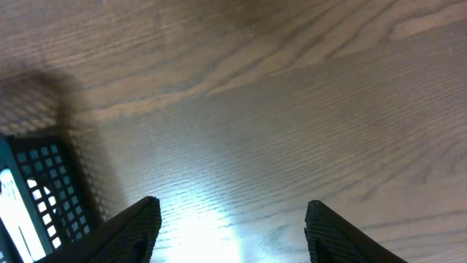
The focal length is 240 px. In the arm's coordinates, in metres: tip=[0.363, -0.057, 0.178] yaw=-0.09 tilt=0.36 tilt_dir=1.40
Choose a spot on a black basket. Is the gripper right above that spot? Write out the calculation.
Black basket: pixel (36, 157)
Going straight down, the gripper lands at: (227, 149)
Offset right in the image ≈ -0.185 m
Offset up in the image ≈ -0.001 m
Image right, in the arm's axes = (cos(yaw), sin(yaw)) = (cos(-0.09), sin(-0.09)) = (0.996, -0.090)
Image up, in the arm's axes = (-sin(yaw), cos(yaw)) = (0.090, 0.996)
Move = offset right × image right + offset up × image up = -0.185 × (0.996, -0.090) + (-0.001) × (0.090, 0.996) = (-0.184, 0.016) m
New position = tip + move = (0.363, -0.057) + (-0.184, 0.016) = (0.179, -0.041) m
Length of the move = √((-0.184)² + 0.016²) = 0.185 m
Lined up (within 0.02 m)? 0.185 ≥ 0.02, so no
